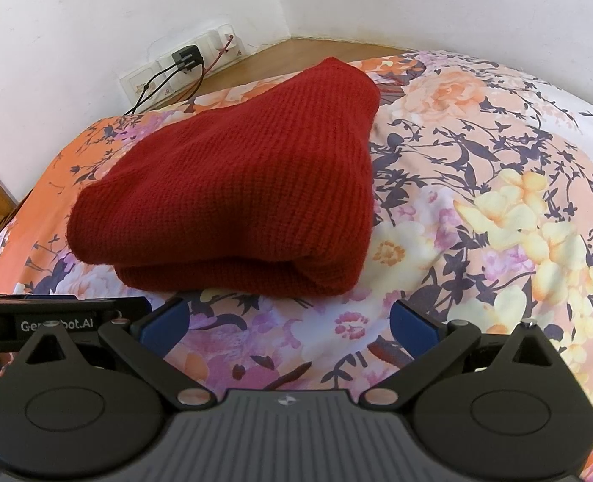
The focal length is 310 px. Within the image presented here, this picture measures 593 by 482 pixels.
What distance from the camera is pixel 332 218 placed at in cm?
15.2

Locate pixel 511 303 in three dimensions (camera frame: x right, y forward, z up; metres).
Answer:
(0.131, 0.157, -0.039)

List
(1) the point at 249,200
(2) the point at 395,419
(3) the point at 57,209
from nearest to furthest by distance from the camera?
(2) the point at 395,419, (1) the point at 249,200, (3) the point at 57,209

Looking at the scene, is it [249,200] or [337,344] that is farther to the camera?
[337,344]

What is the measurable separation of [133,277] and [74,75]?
1.636ft

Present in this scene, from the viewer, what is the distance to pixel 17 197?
0.459 metres

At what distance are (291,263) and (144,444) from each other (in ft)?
0.480

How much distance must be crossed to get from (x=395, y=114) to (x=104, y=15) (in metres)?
0.561

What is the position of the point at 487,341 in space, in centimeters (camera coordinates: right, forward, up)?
(5.7, 7.9, -3.1)

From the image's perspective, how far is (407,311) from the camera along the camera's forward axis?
116mm

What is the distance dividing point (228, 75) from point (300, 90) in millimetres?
445

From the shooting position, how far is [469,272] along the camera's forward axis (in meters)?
0.180

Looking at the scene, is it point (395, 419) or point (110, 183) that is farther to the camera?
point (110, 183)

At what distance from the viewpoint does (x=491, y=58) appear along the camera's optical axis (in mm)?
347

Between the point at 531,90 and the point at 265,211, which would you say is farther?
the point at 531,90

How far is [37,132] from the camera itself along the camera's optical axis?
43.6 cm

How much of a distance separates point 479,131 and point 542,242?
0.470ft

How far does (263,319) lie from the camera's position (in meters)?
0.201

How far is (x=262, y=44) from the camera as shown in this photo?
0.644 meters

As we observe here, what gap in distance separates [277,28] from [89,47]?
438 mm

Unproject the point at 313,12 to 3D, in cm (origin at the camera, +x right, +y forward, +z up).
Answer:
(4.0, 55.8, 49.6)

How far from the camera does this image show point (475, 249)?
18.9 centimetres

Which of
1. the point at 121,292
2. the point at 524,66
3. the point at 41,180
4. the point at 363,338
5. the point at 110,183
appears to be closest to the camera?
the point at 363,338
